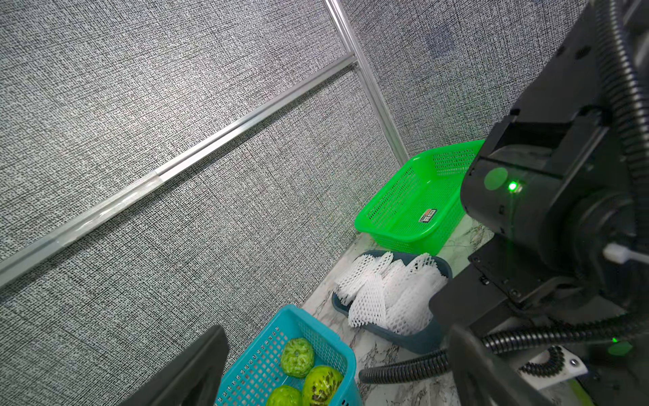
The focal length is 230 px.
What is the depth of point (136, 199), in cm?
44.3
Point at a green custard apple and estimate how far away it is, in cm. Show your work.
Pixel: (298, 356)
Opposite edges: (281, 354), (314, 360)
Apparent size = sqrt((314 - 281)^2 + (360 - 354)^2) = 34 px
Physical size ≈ 6.4 cm
Depth = focal length * physical size / apparent size = 230 * 6.4 / 34 = 43.3 cm
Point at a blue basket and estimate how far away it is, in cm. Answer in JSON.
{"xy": [248, 382], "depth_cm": 45.0}
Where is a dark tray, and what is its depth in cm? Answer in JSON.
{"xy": [424, 341], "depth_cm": 34.5}
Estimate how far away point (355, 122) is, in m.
0.837
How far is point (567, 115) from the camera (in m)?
0.113
